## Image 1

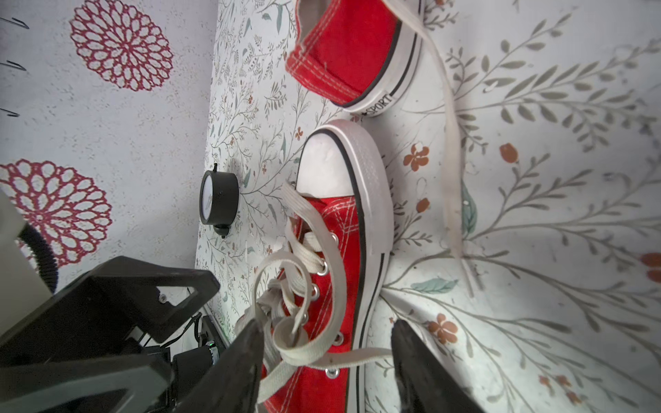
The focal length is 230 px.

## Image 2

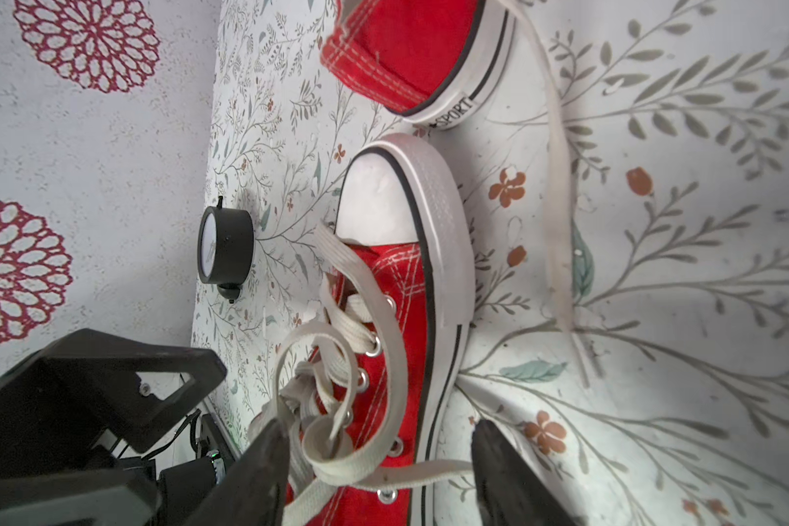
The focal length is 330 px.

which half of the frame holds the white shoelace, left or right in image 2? right
